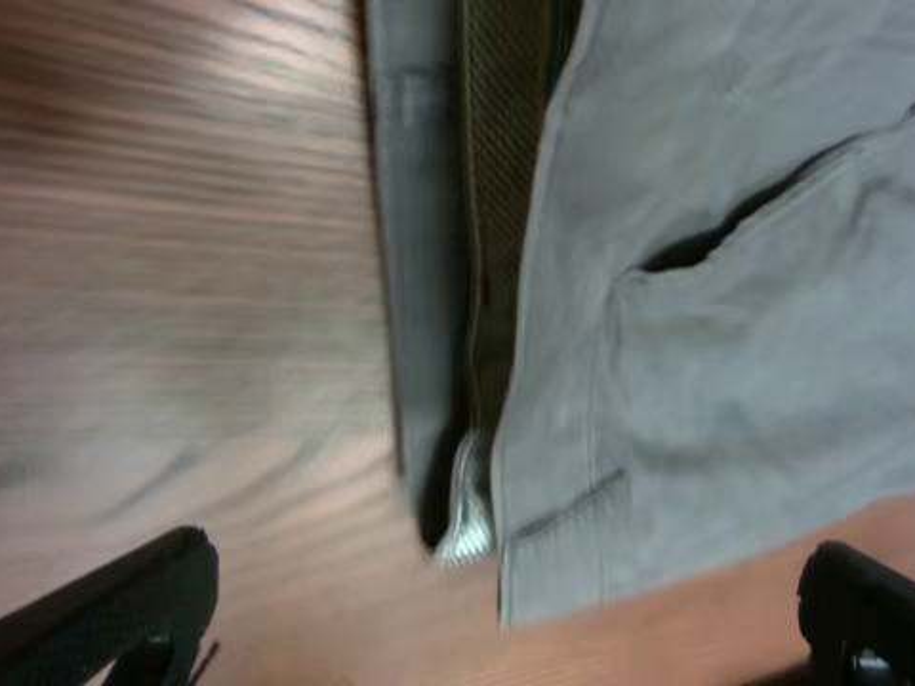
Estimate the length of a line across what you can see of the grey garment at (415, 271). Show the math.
Real size: about 2.1 cm
Endpoints: (388, 273), (464, 269)
Size in pixels = sqrt((464 - 388)^2 + (273 - 269)^2) = 76 px
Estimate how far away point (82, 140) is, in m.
0.121
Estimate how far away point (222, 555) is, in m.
0.180
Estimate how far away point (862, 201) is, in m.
0.217
